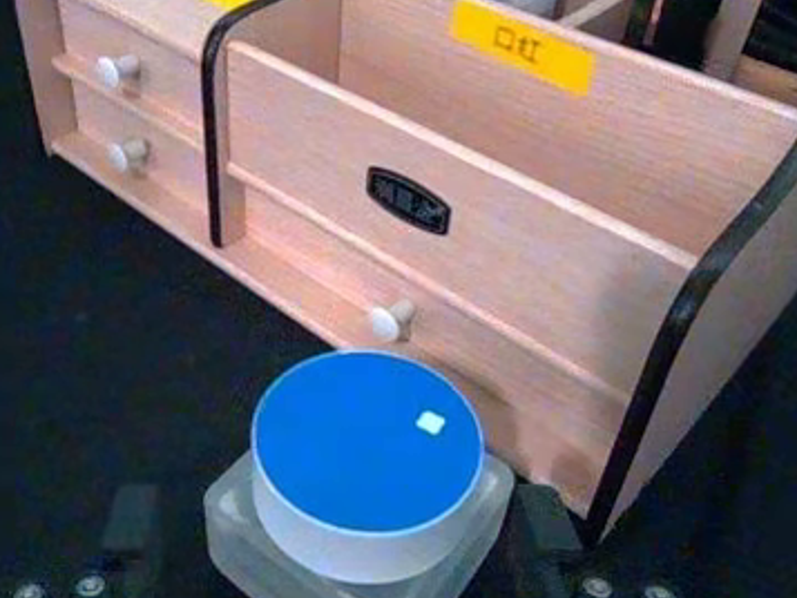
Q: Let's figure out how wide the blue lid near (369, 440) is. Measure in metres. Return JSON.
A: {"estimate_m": 0.053}
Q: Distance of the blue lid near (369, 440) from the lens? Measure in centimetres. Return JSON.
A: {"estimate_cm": 20.2}
